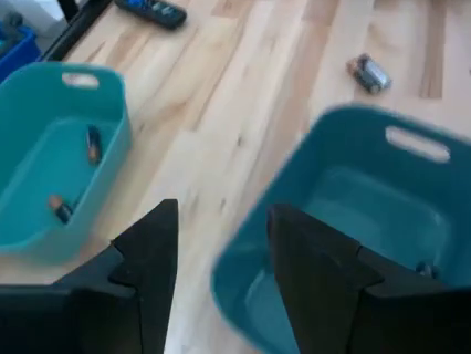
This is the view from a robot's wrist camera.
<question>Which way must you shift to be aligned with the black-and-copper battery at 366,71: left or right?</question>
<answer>Right for the black-and-copper battery at 366,71.</answer>
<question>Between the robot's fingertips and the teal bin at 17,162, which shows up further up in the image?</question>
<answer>In the image, the teal bin at 17,162 appears further up.</answer>
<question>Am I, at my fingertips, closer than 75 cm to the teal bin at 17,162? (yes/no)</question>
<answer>Yes</answer>
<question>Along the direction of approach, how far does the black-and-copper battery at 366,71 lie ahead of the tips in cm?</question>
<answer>I'd say 31.9 cm.</answer>
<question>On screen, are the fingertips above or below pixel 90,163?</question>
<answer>The fingertips appear below pixel 90,163 in the photo.</answer>
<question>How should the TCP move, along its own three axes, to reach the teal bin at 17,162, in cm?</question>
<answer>Shift 20.9 cm left, 8.9 cm down and 28.7 cm forward.</answer>
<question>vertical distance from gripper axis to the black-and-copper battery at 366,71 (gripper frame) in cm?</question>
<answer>Looks like 1.0 cm up.</answer>
